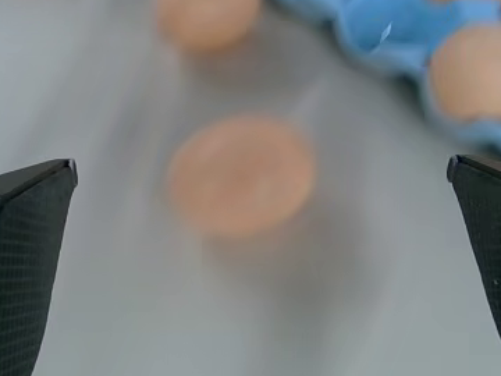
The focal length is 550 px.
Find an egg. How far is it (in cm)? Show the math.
Location: (486, 70)
Opposite edges: (487, 25), (487, 117)
Size in pixels = 117 - 25 = 92 px
Real size ≈ 3.6 cm
Depth = focal length × real size / size in pixels = 550 × 3.6 / 92 = 21.5 cm
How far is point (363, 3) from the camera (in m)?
0.253
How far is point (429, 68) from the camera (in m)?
0.213
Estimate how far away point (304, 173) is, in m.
0.183
